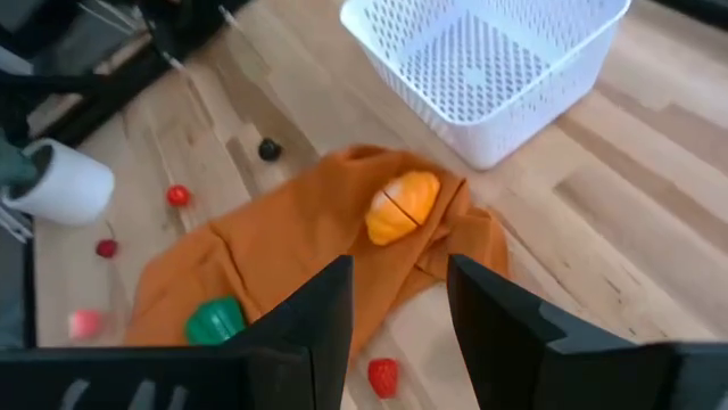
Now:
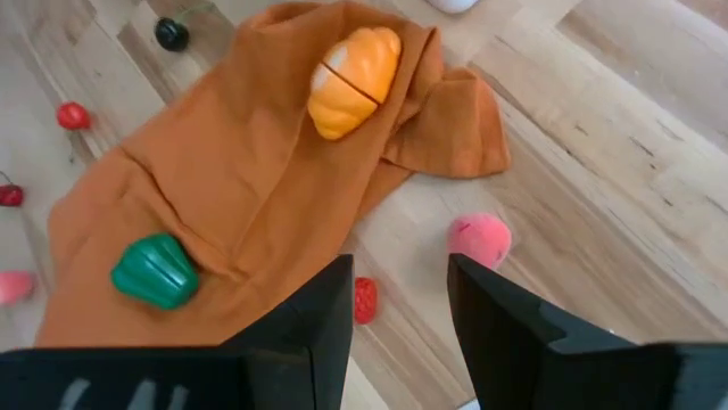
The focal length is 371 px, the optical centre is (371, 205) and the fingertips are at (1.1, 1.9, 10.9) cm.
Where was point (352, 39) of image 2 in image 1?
[406, 177]
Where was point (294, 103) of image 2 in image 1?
[353, 214]
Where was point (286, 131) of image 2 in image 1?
[343, 233]
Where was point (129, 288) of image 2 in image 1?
[198, 340]
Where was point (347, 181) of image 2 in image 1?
[387, 278]
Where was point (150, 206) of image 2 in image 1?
[225, 274]
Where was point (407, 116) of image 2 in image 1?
[439, 237]
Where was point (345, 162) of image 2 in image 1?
[387, 263]
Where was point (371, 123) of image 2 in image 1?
[411, 238]
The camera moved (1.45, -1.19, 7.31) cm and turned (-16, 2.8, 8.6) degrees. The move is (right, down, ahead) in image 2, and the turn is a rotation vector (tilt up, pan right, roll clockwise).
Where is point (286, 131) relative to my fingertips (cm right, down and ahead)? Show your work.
Same point in image 1: (343, 233)
Lens distortion: small
With the camera's turn undone = (343, 233) rotated by (16, -2.8, -8.6) degrees = (321, 134)
Shift in x = 321 - 286 = 35 px
Pixels from centre = 321 - 371 = -50 px
Depth = (focal length * move right - pixels from centre * move ahead) / shift = (371 * 1.45 - (-50) * 7.31) / 35 = (537.95 - (-365.5)) / 35 = 903.45 / 35 = 25.8 cm
Right of the camera = (x - centre x) * depth / focal length = (286 - 371) * 25.8 / 371 = -5.9 cm
Down from the camera = (y - centre y) * depth / focal length = (131 - 205) * 25.8 / 371 = -5.1 cm
Offset = (right, down, depth) - fingertips = (-5.9, -5.1, 25.8) - (1.1, 1.9, 10.9) = (-7.0, -7.0, 14.9) cm
Would closing now pinch that exact spot? no
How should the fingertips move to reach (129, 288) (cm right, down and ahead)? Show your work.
Same point in image 1: (198, 340)
Lens distortion: small
With the camera's turn undone = (198, 340) rotated by (16, -2.8, -8.6) degrees = (202, 257)
Shift in x = 202 - 129 = 73 px
Pixels from centre = 202 - 371 = -169 px
Depth = (focal length * move right - pixels from centre * move ahead) / shift = (371 * 1.45 - (-169) * 7.31) / 73 = (537.95 - (-1235.39)) / 73 = 1773.34 / 73 = 24.3 cm
Right of the camera: about -16.1 cm
Down from the camera: about 5.5 cm
Offset = (right, down, depth) - fingertips = (-16.1, 5.5, 24.3) - (1.1, 1.9, 10.9) = (-17.2, 3.6, 13.4) cm
Would closing now pinch that exact spot? no
